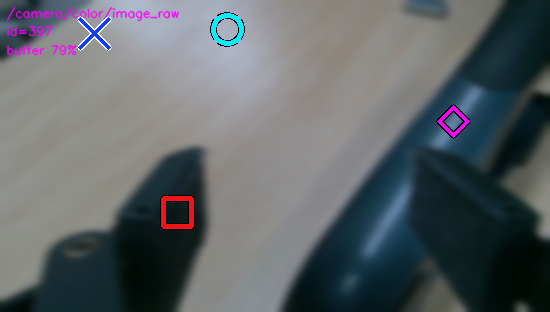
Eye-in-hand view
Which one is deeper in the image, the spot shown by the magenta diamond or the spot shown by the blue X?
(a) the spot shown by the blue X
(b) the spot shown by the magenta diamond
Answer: a
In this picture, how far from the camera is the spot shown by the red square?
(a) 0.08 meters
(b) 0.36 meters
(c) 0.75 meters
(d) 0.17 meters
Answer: a
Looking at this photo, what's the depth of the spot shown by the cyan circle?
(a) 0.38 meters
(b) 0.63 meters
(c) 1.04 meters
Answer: a
